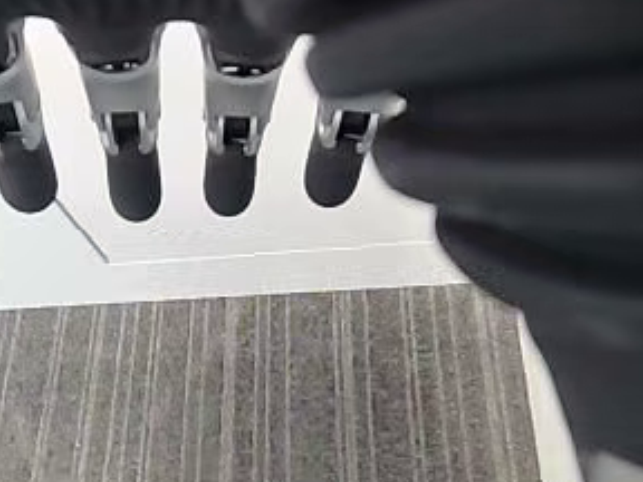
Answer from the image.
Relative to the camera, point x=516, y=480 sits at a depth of 61.1 cm.
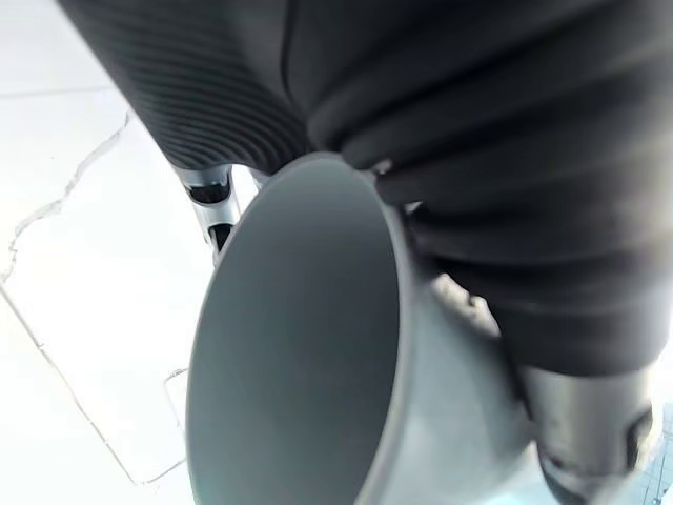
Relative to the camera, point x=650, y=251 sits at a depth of 4.6 cm.
